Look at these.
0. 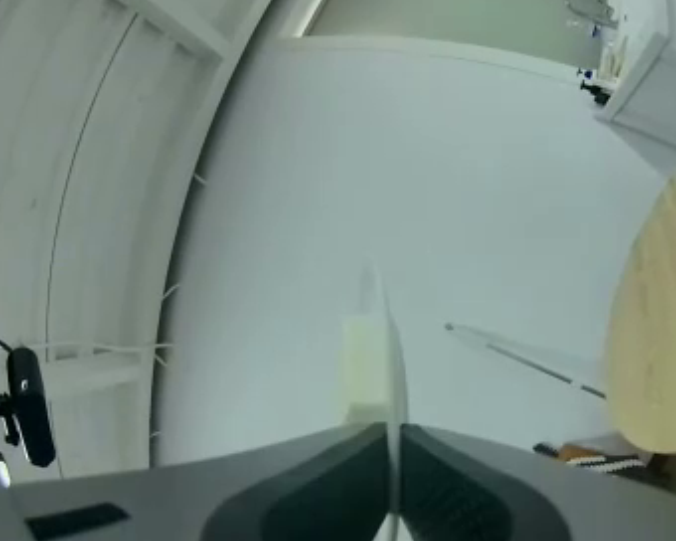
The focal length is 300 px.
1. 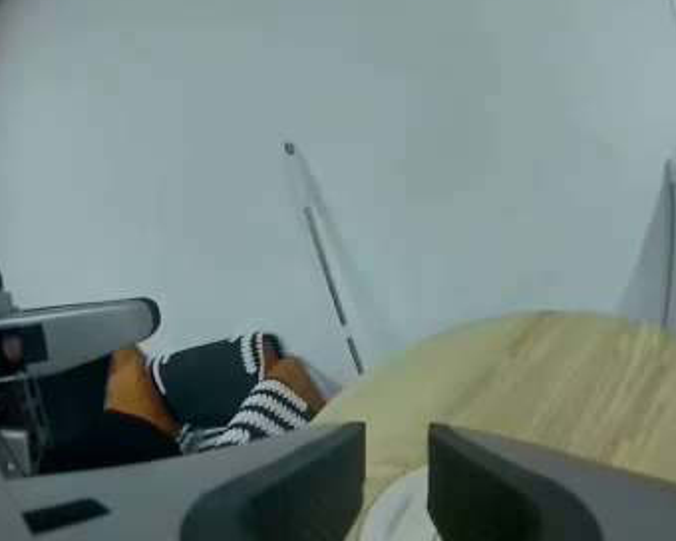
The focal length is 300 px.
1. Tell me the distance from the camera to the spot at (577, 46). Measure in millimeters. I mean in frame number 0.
821
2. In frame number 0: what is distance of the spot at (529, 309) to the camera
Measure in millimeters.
882
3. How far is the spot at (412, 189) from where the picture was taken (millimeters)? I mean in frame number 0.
1079
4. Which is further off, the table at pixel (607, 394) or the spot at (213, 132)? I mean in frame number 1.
spot at (213, 132)
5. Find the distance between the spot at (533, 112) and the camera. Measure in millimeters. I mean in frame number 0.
874
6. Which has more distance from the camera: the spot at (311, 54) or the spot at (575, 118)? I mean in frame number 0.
spot at (311, 54)
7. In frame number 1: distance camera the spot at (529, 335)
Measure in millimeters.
375
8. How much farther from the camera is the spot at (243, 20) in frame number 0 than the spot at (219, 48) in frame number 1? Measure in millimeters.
648
